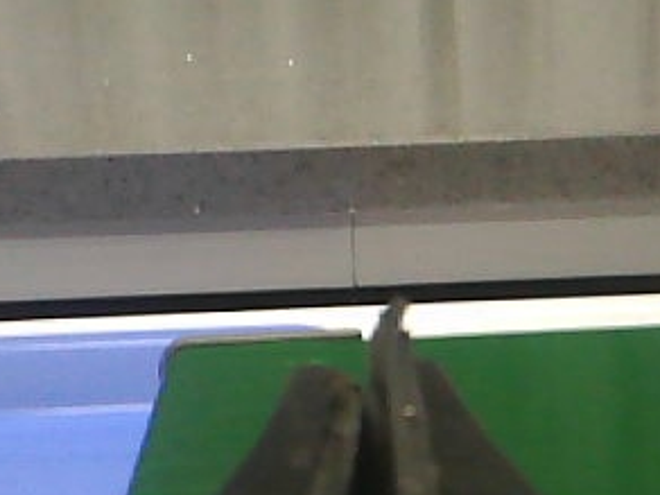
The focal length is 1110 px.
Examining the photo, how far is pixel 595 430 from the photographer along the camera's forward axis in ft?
1.245

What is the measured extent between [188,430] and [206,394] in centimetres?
2.2

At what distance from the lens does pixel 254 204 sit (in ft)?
1.993

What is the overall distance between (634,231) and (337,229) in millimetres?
165

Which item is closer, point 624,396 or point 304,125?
point 624,396

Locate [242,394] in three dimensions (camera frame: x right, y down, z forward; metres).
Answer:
(-0.032, 0.054, 0.412)

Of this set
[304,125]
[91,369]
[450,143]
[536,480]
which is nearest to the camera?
[536,480]

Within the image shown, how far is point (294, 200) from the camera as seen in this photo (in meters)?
0.606

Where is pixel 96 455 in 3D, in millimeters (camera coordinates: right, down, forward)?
(-103, 91, 499)

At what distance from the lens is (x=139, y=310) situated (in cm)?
64.4

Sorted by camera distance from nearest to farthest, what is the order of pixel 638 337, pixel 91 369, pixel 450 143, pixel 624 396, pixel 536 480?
pixel 536 480
pixel 624 396
pixel 638 337
pixel 91 369
pixel 450 143

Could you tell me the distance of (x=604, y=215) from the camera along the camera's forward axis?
61.0 centimetres

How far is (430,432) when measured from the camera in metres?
0.100

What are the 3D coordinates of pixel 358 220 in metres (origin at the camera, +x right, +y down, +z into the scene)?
(0.016, -0.015, 0.613)

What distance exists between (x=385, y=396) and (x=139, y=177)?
505mm

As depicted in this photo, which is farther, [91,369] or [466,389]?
[91,369]

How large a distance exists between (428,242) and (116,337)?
7.21 inches

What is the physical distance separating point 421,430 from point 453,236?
52.1 cm

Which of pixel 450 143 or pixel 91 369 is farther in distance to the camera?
pixel 450 143

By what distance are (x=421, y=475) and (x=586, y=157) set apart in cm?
52.2

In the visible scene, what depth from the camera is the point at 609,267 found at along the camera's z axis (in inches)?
24.63

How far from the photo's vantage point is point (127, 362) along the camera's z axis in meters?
0.532

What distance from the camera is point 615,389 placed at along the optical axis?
0.402m
